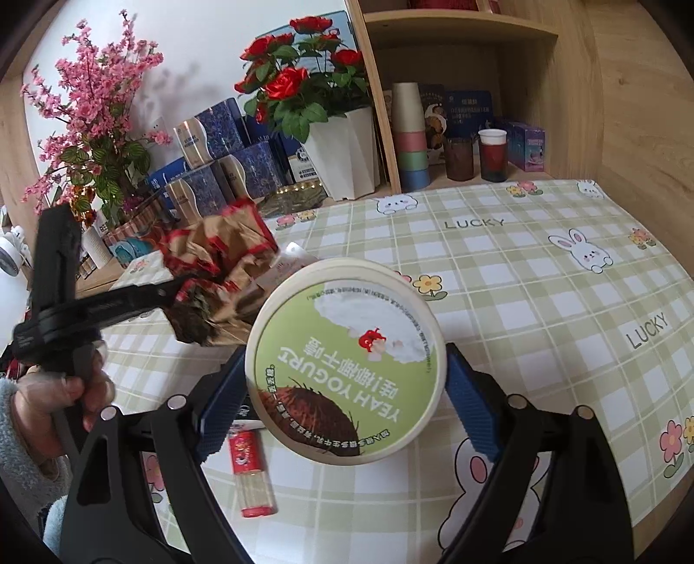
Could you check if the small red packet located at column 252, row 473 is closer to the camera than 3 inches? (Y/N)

N

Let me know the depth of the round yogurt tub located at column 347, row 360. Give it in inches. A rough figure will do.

~4 inches

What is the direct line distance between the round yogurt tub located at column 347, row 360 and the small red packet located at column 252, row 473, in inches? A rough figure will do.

~6 inches

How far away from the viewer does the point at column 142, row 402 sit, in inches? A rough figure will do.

~9 inches

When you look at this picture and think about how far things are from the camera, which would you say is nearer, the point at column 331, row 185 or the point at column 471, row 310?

The point at column 471, row 310

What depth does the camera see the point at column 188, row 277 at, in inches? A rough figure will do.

~8 inches

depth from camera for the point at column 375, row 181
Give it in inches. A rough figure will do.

~23 inches

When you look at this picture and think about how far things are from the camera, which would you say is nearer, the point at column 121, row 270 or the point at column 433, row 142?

The point at column 433, row 142

